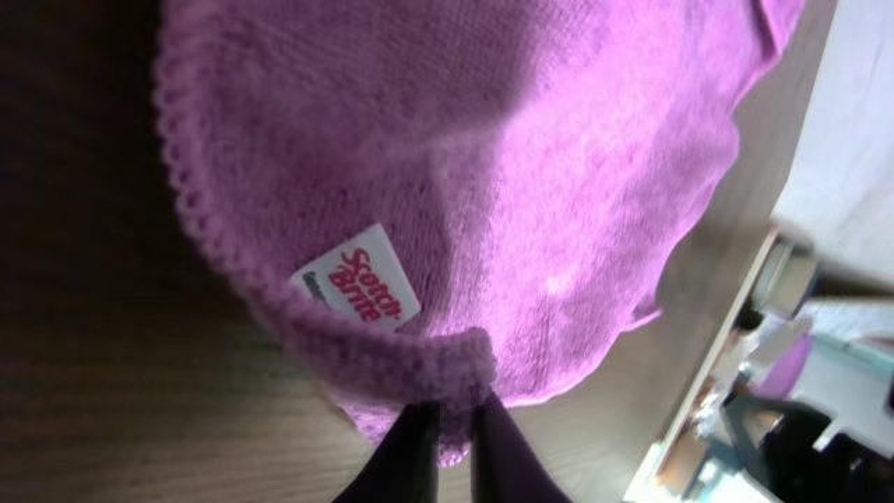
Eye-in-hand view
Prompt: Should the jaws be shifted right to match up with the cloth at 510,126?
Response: yes

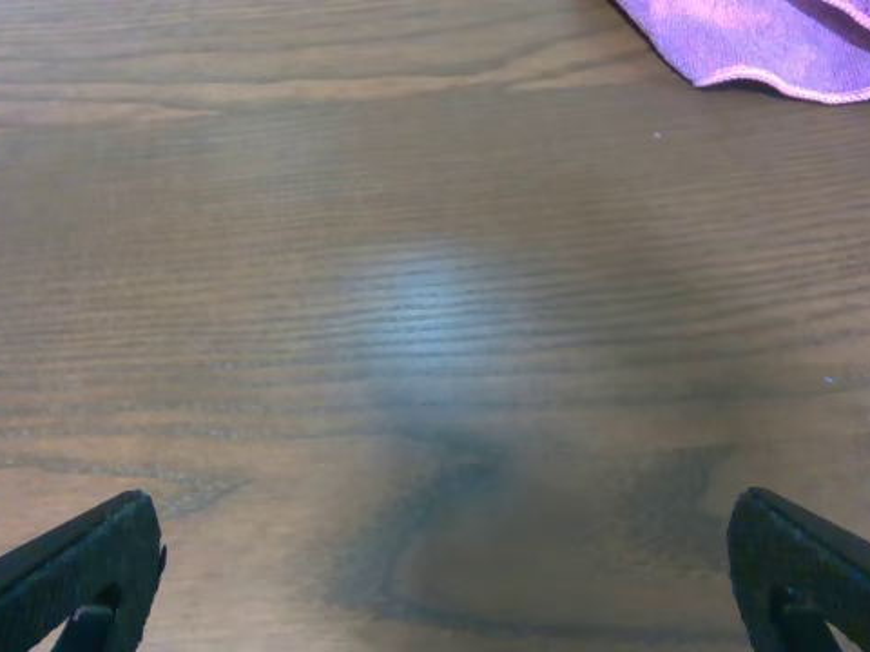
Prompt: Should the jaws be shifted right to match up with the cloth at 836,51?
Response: yes

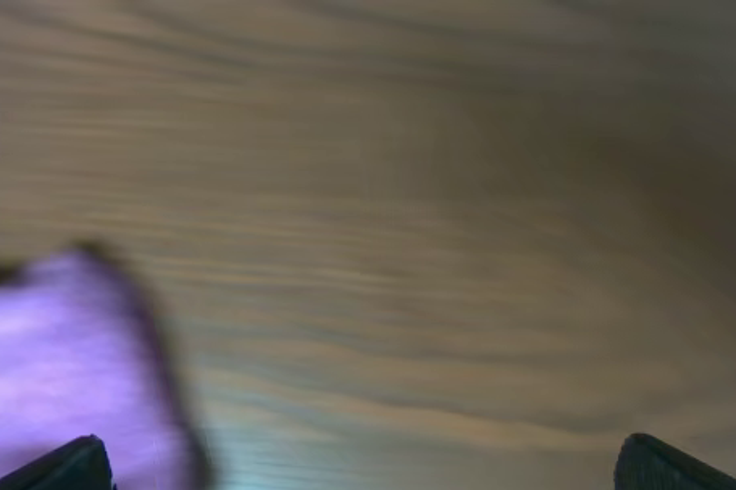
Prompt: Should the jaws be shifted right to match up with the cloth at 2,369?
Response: no

